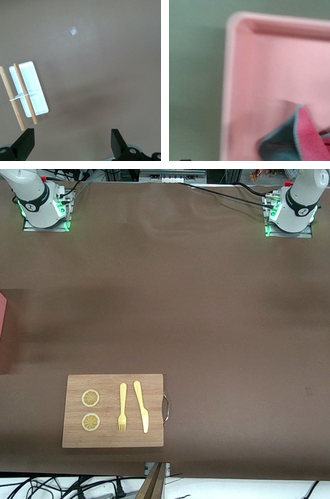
### how far away is the point at (324, 46) from the camera in this shot
(Unit: cm) Format: JSON
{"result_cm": 29.8}

### What depth would a depth sensor at the camera report for the point at (258, 123) in cm? Format: JSON
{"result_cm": 33.4}

### I want to know how far the point at (313, 69) is from the camera. (Unit: cm) Format: JSON
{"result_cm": 30.7}

### Depth estimate for the point at (246, 127), please. (Unit: cm) Format: JSON
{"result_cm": 33.7}

